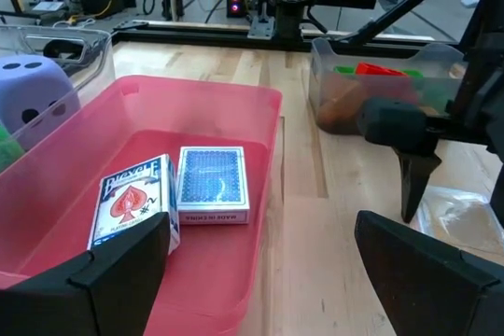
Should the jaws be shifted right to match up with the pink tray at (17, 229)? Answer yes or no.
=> No
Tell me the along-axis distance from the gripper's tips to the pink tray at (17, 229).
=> Roughly 9.6 cm.
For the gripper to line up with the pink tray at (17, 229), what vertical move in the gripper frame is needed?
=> A correction of 6.0 cm down.
